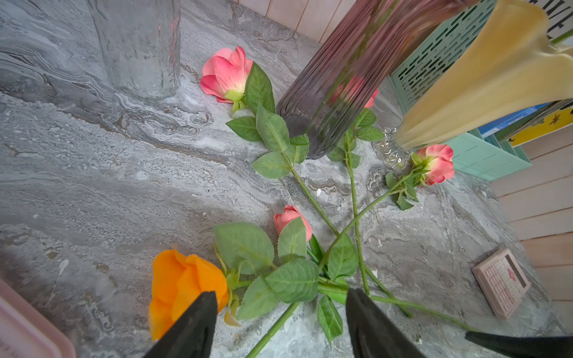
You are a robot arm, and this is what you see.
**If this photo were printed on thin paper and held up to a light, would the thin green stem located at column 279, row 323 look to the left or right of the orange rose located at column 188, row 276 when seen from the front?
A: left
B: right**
B

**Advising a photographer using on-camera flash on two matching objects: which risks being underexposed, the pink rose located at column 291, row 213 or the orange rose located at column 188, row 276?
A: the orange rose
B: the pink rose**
B

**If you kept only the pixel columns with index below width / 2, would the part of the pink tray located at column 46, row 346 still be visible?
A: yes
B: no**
A

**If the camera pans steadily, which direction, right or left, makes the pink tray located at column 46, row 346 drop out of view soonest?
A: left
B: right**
B

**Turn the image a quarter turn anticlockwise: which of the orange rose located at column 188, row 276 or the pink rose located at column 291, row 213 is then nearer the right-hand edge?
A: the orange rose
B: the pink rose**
A

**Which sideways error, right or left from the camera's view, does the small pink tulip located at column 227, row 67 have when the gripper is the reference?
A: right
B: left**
B

